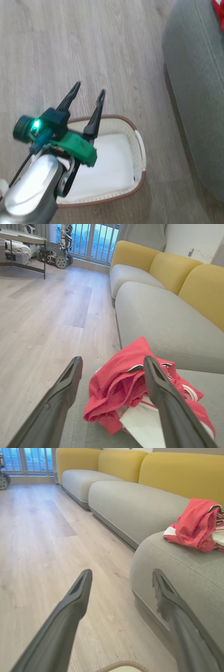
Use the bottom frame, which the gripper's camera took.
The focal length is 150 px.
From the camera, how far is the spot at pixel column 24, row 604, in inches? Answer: 27.7
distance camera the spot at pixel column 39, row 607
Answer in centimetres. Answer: 69.4
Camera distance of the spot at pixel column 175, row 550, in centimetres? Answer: 46.0
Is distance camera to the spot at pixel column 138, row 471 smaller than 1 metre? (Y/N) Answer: N
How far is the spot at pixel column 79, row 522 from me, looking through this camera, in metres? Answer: 1.511
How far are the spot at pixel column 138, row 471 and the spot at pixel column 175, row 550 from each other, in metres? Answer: 1.623
